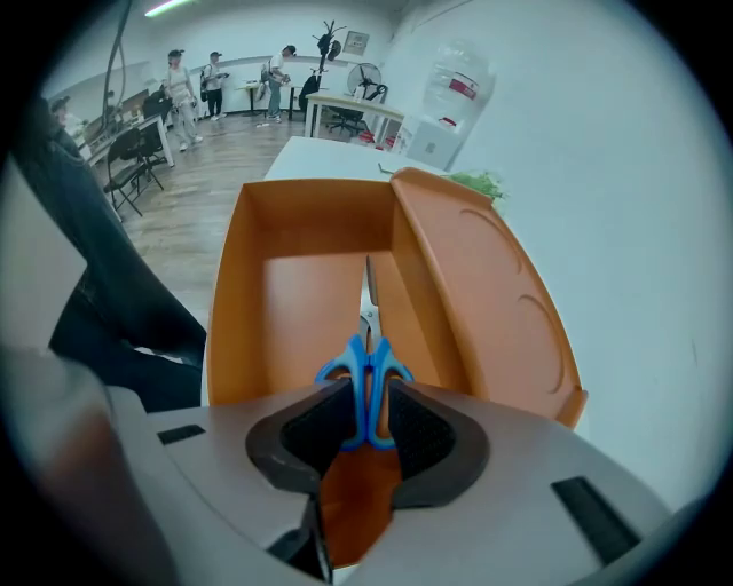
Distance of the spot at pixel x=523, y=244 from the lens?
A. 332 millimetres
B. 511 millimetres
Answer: B.
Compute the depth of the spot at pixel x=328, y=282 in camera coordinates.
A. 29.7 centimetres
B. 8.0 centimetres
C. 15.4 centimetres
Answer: C.
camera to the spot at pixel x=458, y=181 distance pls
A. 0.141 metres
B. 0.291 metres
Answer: B.
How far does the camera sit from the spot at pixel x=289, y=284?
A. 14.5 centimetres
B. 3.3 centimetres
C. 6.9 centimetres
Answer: A.
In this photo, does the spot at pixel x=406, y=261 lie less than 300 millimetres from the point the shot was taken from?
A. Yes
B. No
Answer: A.
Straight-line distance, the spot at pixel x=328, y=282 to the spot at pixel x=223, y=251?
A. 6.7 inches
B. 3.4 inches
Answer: B.
